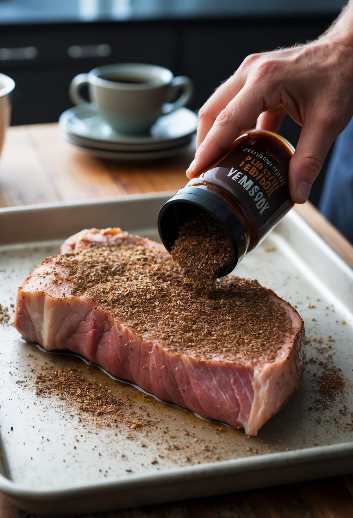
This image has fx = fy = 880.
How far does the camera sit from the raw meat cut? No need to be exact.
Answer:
roughly 0.61m
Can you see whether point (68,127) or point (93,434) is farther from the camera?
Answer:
point (68,127)
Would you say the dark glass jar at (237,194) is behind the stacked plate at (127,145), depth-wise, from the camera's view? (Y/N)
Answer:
N
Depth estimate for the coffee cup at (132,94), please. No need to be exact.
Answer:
roughly 0.88m
